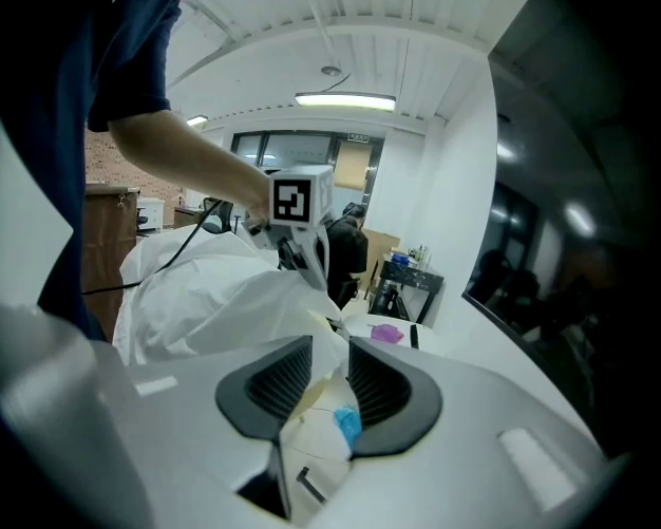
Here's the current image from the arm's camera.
**distance camera pixel (382, 223)
A: 5.5 feet
B: 7.8 feet
C: 3.9 feet
D: 11.0 feet**
B: 7.8 feet

**Quick one: depth of pixel (314, 175)?
A: 0.5 feet
B: 0.8 feet
C: 0.3 feet**
A: 0.5 feet

**the depth at pixel (371, 216)?
A: 13.9 feet
B: 7.9 feet
C: 43.3 feet
D: 24.5 feet**
B: 7.9 feet

**What's the distance from my viewpoint to pixel (290, 130)?
A: 8.6 feet
B: 17.2 feet**
A: 8.6 feet

